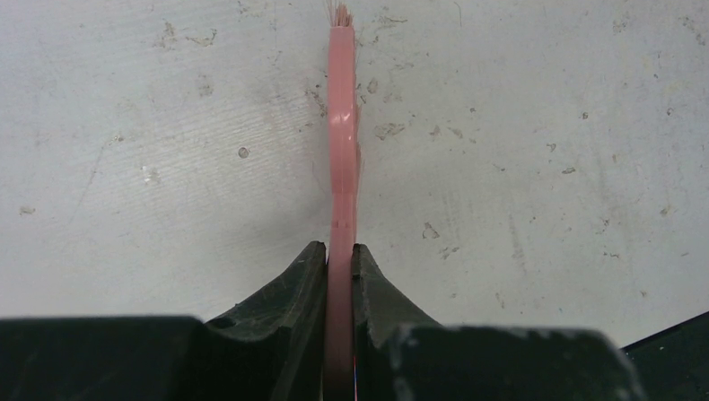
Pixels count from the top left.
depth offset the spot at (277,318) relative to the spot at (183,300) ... -7.0 in.
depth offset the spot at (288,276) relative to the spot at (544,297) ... -7.7 in.
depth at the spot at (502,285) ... 11.7 in.
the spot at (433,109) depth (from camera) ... 11.0 in.
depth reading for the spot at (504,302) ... 11.7 in.
